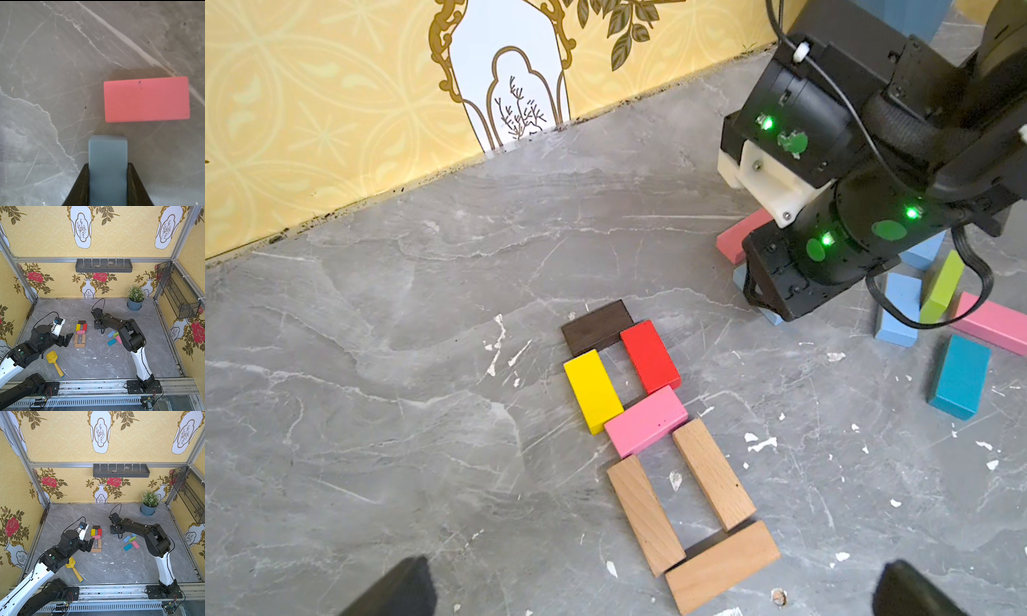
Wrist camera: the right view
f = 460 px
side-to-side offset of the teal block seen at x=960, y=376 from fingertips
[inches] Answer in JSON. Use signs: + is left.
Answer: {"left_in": -9.6}
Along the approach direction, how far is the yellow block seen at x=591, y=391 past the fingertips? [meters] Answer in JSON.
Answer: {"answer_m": 0.242}
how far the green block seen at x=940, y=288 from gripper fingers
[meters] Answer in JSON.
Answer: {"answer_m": 0.379}
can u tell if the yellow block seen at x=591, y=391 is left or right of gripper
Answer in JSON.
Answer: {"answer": "left"}
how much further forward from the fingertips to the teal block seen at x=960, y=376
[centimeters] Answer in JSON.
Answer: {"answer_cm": 23.4}
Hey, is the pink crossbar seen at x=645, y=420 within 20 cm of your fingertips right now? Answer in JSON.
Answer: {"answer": false}
